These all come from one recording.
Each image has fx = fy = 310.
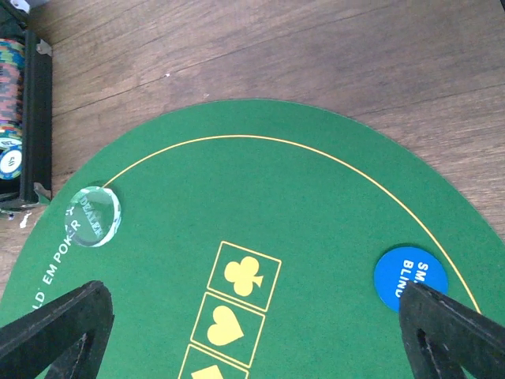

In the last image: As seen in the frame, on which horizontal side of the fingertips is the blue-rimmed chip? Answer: Left.
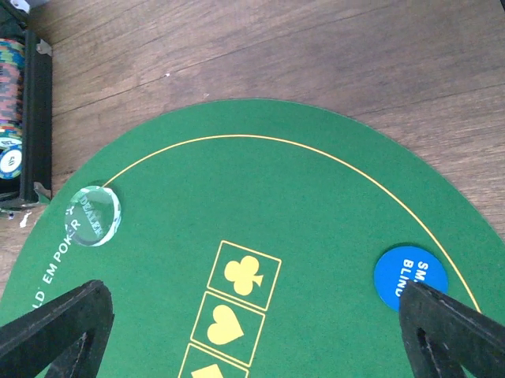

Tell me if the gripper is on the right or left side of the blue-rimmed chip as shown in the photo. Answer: Right.
